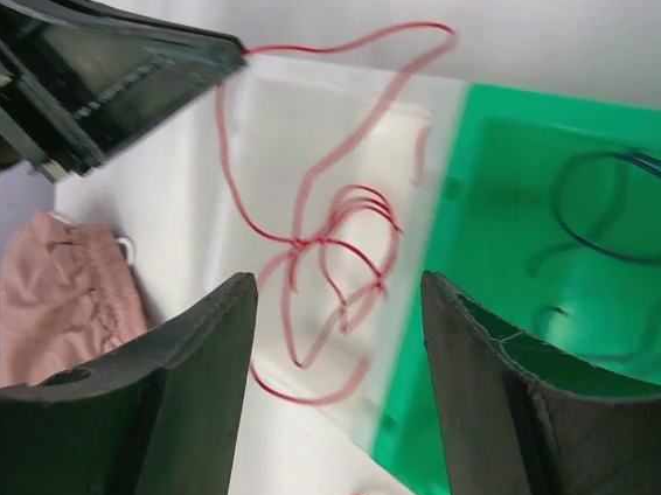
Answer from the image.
[INFO] distance, fingertips to the pink cloth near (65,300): 38.9 centimetres
[INFO] lateral correction for the green plastic bin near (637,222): right
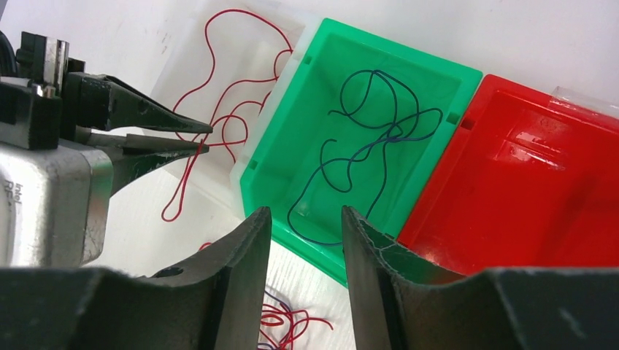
[INFO] distance, fingertips to the green plastic bin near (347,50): 15.3 centimetres
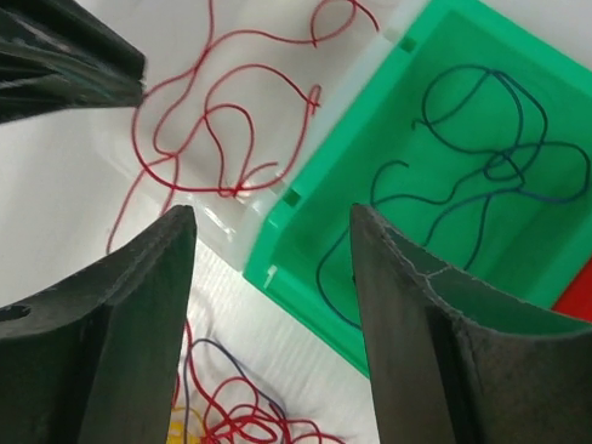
[INFO] distance, fingertips to the green plastic bin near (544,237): 16.9 centimetres
